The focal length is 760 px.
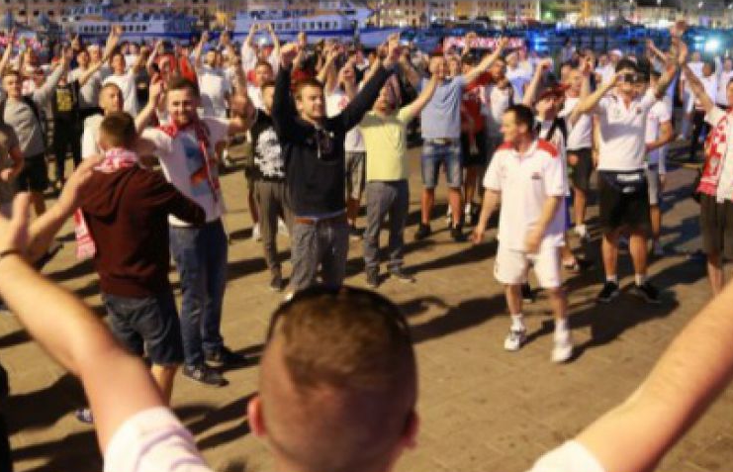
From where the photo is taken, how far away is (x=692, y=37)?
2370 cm

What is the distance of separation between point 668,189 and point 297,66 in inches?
247

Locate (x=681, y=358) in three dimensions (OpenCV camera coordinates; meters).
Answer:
(0.52, 0.20, 1.26)

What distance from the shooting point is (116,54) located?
11887 mm

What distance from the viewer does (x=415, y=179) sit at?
39.8 feet

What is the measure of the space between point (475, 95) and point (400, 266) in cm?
343

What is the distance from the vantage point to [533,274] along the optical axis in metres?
7.71

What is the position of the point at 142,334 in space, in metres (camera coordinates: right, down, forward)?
(-1.25, 0.55, 4.26)

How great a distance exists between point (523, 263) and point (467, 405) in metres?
1.28

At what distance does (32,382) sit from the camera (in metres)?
5.35

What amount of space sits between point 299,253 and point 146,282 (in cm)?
176

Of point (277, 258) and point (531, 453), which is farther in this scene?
point (277, 258)

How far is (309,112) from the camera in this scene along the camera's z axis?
5566 mm

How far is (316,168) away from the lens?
18.6 ft

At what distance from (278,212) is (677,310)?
370 cm

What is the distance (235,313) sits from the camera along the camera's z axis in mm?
6667

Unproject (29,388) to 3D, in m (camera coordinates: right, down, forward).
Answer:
(-2.33, 1.05, 5.26)

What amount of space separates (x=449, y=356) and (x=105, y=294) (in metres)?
2.63

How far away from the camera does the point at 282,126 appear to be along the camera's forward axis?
5487 mm

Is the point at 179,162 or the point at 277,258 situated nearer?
the point at 179,162

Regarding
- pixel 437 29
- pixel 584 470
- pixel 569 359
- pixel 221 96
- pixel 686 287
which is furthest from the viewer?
pixel 437 29

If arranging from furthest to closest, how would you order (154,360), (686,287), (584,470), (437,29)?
(437,29)
(686,287)
(154,360)
(584,470)

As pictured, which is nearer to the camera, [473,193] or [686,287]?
[686,287]
